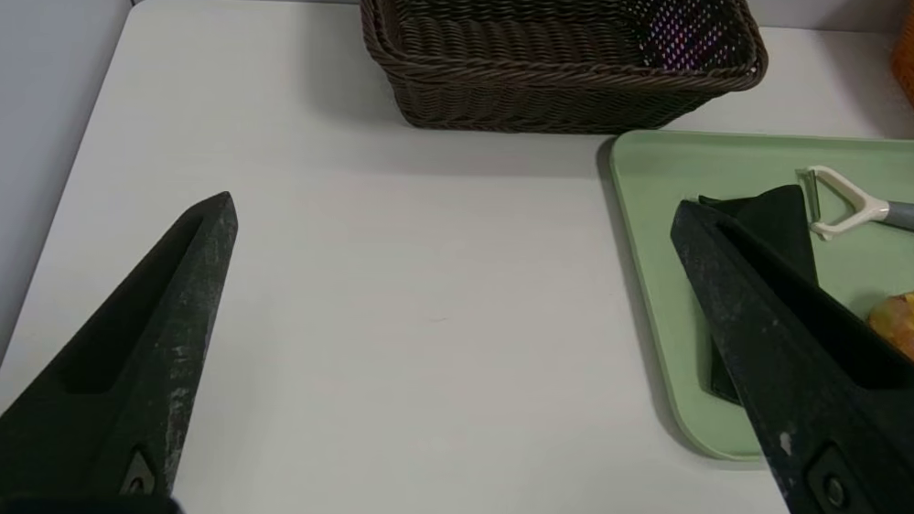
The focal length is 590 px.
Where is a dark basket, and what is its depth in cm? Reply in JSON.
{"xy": [560, 20], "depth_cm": 56.8}
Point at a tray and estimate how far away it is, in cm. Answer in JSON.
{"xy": [881, 261], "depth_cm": 45.3}
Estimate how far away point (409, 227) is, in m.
0.44
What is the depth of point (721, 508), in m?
0.35
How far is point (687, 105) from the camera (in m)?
0.46
